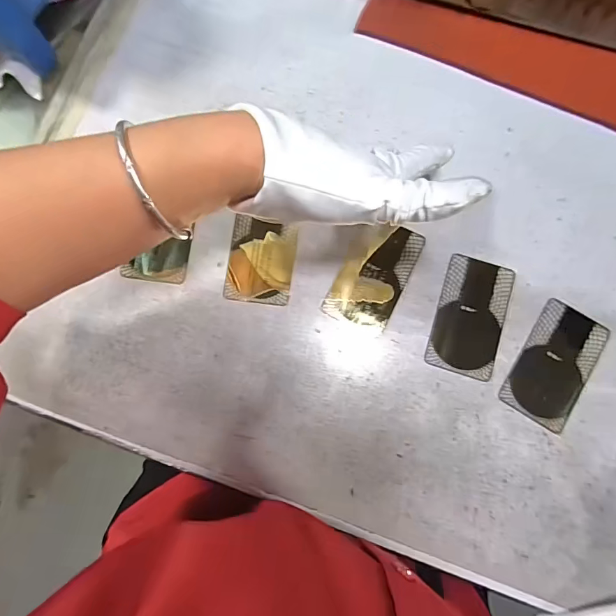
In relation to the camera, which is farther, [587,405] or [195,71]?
[195,71]

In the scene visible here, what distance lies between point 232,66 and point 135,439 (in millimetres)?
304

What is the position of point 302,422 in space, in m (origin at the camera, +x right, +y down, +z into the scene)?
(-0.004, 0.081, 0.287)

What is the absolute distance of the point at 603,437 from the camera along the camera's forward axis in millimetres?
285

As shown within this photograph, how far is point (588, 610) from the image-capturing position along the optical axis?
0.861 feet

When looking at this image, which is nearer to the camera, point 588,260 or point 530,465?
point 530,465

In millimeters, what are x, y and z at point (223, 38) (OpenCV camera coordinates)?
(-72, -227, 346)

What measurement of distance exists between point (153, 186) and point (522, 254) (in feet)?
0.861

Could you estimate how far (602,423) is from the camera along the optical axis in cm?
28.7

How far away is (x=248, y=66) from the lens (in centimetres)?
34.0

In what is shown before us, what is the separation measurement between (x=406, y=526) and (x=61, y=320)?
28.3 cm

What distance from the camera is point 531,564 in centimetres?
27.0

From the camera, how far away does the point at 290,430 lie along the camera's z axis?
0.286m

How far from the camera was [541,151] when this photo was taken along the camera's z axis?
32.6 centimetres

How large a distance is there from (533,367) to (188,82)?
34.9 cm

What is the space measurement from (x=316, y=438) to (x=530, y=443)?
0.148 meters

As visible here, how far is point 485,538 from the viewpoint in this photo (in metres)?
0.274

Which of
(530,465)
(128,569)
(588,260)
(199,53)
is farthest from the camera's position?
(199,53)

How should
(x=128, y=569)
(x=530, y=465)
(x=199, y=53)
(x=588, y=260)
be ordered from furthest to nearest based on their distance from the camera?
(x=199, y=53) > (x=588, y=260) > (x=530, y=465) > (x=128, y=569)

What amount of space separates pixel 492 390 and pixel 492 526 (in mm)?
90

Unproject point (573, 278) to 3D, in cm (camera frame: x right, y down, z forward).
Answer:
(19.9, -2.2, 30.7)

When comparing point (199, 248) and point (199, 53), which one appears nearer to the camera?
point (199, 248)

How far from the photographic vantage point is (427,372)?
292 mm
